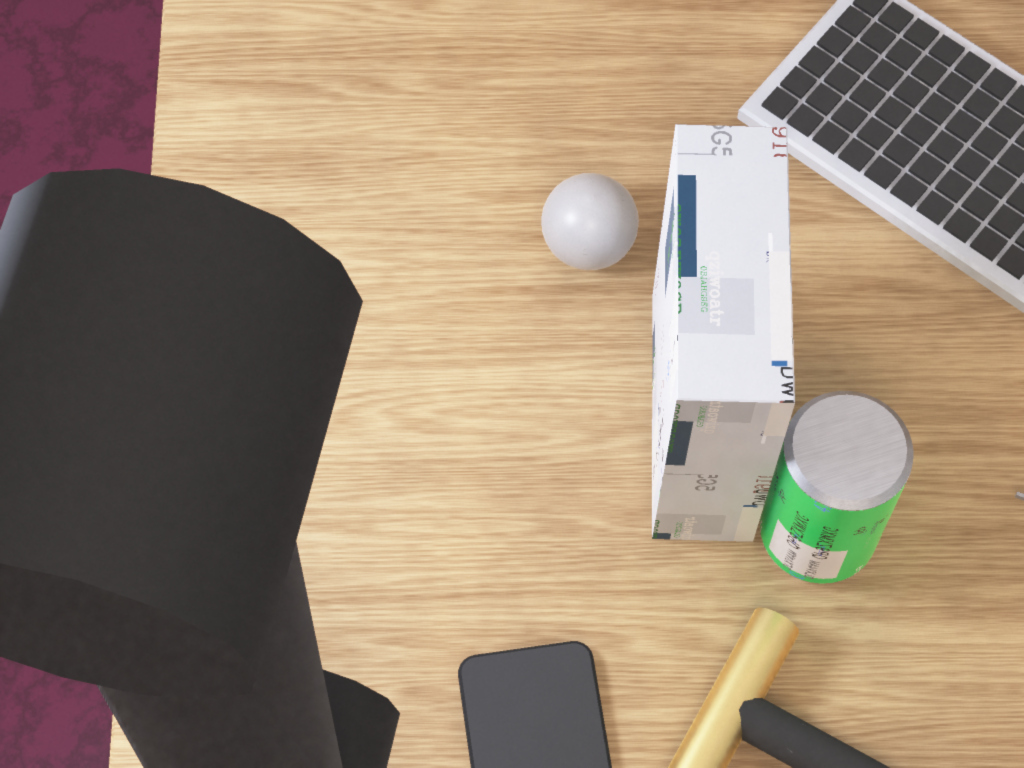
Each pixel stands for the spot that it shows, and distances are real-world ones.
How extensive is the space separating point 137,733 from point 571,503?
51.1 centimetres

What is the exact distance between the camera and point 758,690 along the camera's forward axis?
3.673ft

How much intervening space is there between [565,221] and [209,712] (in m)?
0.593

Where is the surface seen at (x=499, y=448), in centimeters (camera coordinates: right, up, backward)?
(-0.7, -3.7, -120.1)

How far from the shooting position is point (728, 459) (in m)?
1.068

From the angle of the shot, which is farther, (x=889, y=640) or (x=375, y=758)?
(x=889, y=640)

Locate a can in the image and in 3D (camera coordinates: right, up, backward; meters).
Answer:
(835, 486), at (0.163, -0.052, -1.061)

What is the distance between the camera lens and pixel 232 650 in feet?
1.683

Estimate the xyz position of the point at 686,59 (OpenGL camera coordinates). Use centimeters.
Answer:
(10.8, 20.1, -130.8)

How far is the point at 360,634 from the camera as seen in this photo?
115.6cm

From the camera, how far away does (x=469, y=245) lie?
49.41 inches

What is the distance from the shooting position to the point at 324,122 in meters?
1.290

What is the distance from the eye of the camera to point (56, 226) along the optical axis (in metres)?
0.531

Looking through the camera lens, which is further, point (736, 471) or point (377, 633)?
point (377, 633)

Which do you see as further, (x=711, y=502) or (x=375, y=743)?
(x=711, y=502)

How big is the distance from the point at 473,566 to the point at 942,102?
1.329 feet

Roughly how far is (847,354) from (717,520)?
0.146 metres

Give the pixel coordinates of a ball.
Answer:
(590, 221)

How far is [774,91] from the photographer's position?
1279mm
